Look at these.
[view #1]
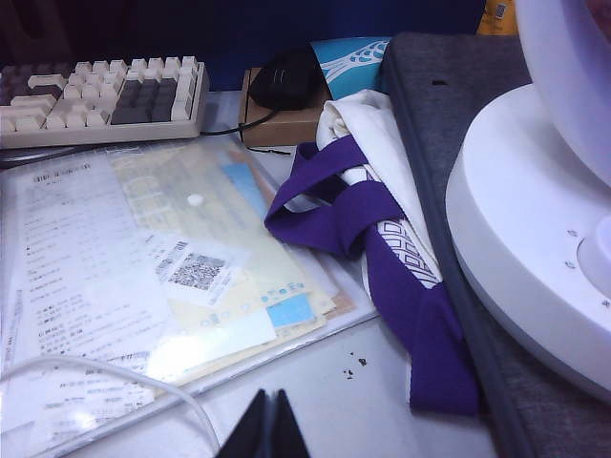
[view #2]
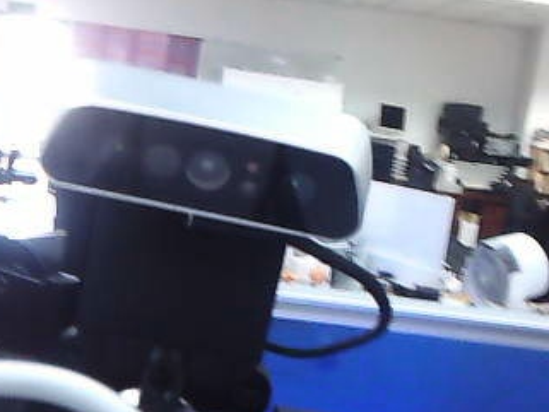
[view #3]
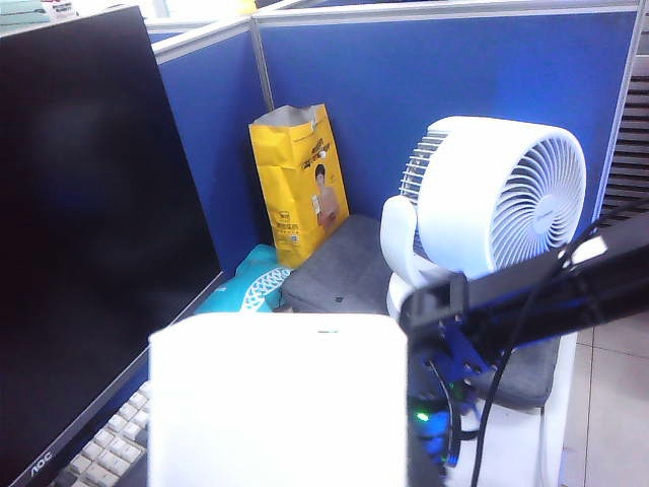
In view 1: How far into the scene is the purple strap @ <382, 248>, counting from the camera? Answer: The purple strap @ <382, 248> sits about 26.4 cm away.
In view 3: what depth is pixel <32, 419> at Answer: Estimated at 43.4 cm.
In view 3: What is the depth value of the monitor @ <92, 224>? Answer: 46.0 cm, roughly.
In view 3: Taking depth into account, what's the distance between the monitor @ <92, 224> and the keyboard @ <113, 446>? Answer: Straight line: 31.7 cm.
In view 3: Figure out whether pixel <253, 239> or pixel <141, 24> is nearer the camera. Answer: The nearer one is pixel <141, 24>.
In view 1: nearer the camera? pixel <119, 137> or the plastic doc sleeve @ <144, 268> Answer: The plastic doc sleeve @ <144, 268> sits closer.
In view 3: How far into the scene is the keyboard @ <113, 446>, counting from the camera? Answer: 59.9 cm, roughly.
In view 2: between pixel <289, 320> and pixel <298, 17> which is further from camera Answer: Pixel <298, 17> is the farther one.
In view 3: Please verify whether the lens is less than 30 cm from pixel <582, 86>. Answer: No
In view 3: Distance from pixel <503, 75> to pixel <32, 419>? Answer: Around 72.5 cm.
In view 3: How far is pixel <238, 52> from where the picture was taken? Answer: Its depth is about 82.5 cm.
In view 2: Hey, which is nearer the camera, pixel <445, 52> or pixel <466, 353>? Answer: It looks like pixel <466, 353> is nearer.
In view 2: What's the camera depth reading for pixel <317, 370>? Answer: Approximately 63.9 cm.
